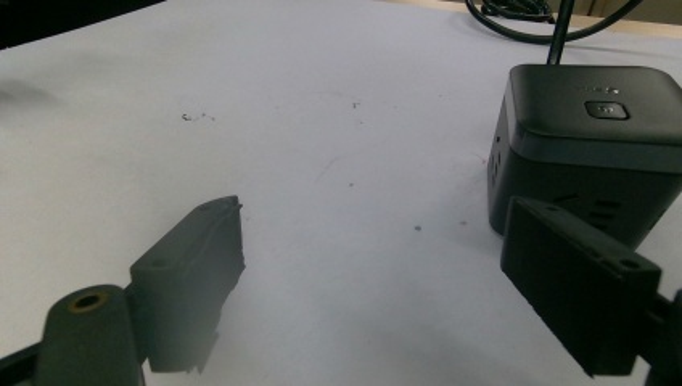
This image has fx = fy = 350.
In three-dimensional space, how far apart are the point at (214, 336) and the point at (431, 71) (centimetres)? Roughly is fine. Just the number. 25
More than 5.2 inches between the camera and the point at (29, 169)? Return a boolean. true
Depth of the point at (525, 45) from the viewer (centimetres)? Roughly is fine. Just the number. 30
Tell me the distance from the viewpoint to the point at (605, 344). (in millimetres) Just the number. 64
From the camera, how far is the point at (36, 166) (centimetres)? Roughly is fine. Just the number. 24
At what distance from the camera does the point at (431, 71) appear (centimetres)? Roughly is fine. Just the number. 28
